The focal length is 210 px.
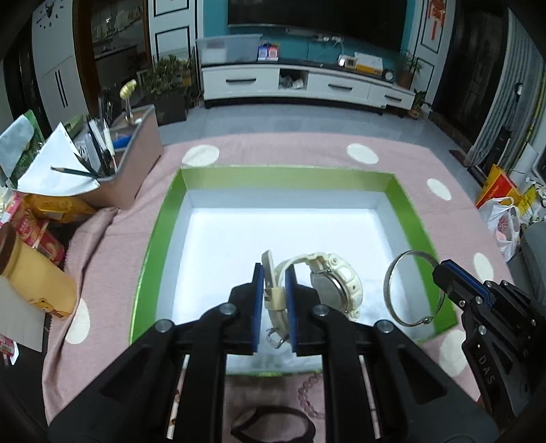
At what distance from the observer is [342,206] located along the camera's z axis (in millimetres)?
284

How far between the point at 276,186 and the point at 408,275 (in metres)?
0.199

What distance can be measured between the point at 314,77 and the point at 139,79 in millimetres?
2824

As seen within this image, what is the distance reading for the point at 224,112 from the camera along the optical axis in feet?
4.895

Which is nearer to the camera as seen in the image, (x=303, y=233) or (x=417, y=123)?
(x=303, y=233)

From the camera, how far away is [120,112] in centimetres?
29.3

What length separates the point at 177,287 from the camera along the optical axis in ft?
0.683

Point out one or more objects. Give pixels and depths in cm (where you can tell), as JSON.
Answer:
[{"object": "green box", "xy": [160, 238], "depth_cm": 18.1}, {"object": "pale pink bead bracelet", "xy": [312, 395]}, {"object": "silver bangle", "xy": [410, 290]}, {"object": "cream watch", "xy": [321, 279], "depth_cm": 12.6}, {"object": "dark band", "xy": [273, 423]}]

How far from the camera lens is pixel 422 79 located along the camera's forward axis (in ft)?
5.165

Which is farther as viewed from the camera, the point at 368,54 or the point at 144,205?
the point at 368,54

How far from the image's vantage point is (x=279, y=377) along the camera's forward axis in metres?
0.155

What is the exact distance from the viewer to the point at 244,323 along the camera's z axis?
0.073 metres

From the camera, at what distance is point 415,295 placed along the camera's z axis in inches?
7.52

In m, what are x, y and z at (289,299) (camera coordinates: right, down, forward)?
(0.008, 0.038, 0.089)

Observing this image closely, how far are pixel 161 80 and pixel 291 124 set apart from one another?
1.148 meters

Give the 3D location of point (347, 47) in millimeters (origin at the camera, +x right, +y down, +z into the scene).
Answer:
(709, -1597, 1412)

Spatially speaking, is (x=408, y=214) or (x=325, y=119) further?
(x=325, y=119)

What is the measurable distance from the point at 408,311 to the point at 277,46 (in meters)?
1.879
